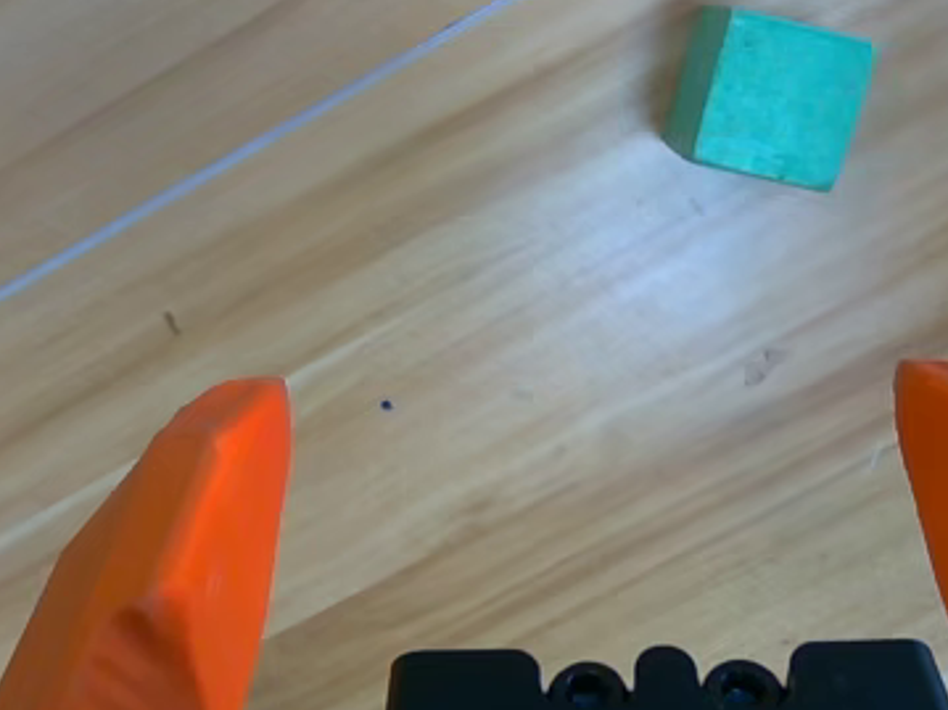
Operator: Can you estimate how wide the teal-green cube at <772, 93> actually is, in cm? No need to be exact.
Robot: 5
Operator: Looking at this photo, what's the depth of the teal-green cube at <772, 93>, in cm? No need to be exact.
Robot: 27
